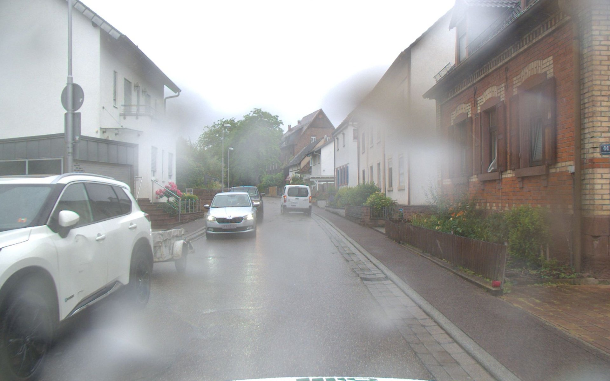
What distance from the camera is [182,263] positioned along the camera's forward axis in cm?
954

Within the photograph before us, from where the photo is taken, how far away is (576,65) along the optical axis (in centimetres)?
867

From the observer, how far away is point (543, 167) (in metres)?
9.92

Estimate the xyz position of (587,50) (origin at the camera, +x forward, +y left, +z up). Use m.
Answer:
(8.36, -4.53, 2.12)

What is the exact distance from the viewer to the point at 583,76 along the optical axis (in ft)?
27.5

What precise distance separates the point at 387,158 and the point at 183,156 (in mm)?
15238

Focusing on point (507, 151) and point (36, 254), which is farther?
point (507, 151)

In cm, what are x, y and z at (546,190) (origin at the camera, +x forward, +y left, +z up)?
(994, -459, -6)

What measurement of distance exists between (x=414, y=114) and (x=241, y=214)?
860cm

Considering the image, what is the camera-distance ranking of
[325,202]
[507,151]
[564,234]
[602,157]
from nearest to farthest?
[602,157], [564,234], [507,151], [325,202]

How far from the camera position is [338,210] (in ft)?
99.5

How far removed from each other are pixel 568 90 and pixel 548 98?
0.62 metres

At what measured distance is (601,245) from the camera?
8.11 meters

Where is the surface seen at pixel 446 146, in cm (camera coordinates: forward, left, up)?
(1655, -440, 127)

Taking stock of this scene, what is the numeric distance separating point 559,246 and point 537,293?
2315mm

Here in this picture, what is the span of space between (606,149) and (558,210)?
168 centimetres

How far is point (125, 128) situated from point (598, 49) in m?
19.4

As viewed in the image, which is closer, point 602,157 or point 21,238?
point 21,238

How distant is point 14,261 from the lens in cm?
379

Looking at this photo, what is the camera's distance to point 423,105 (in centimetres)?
2095

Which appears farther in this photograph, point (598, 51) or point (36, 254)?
point (598, 51)

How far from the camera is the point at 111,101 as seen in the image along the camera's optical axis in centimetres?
2158

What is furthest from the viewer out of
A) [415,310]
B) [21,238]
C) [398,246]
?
[398,246]
